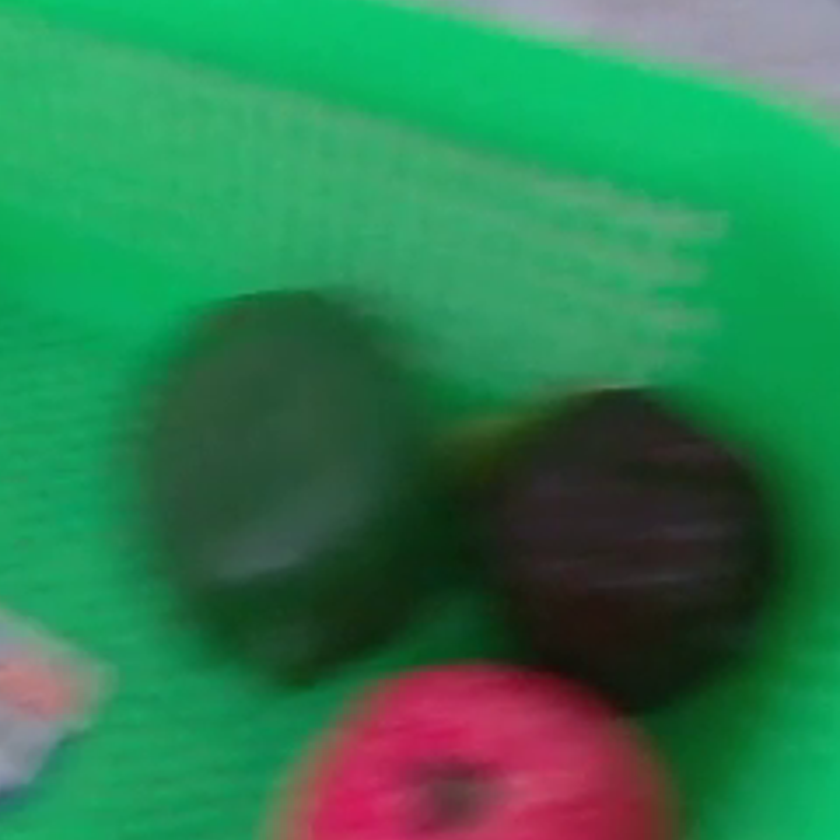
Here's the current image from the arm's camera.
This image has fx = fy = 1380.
**Tap the dark green fruit near 295,491 on its right side, camera view. Does the dark green fruit near 295,491 end up farther or closer, relative to the red fruit near 474,796?**
farther

**On a slide of this picture viewed from its reverse side, which way from the red fruit near 474,796 is the dark green fruit near 295,491, right or left?**
right

**In top-left-origin pixel coordinates, would checking whether the y of the red fruit near 474,796 exceeds the y of the dark green fruit near 295,491 return true?**
yes

